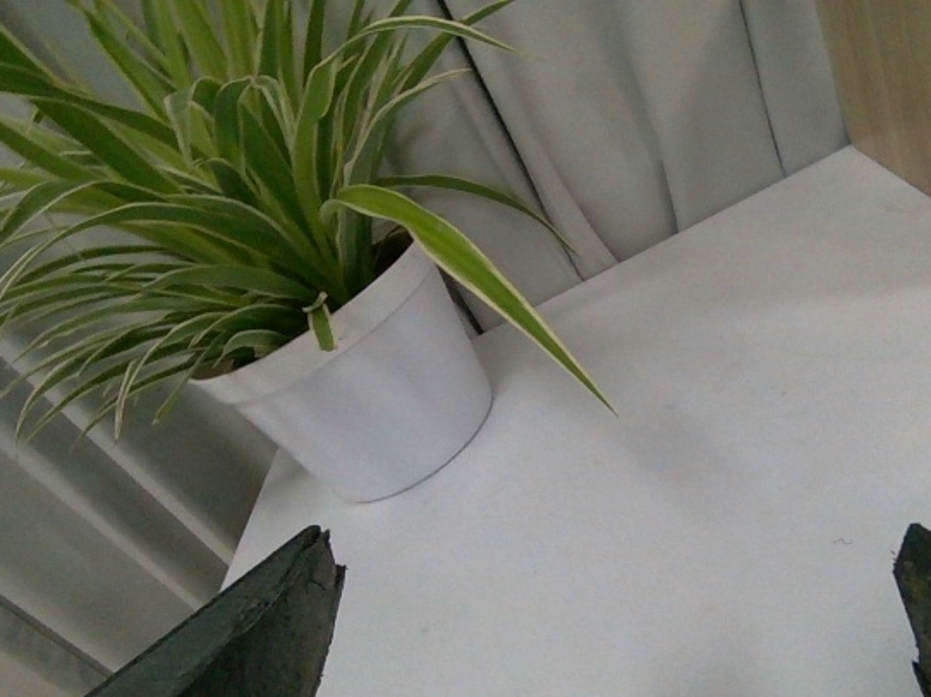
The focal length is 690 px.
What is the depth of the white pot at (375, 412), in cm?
45.1
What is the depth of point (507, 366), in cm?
53.2
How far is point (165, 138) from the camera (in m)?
0.335
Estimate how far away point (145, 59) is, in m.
0.383
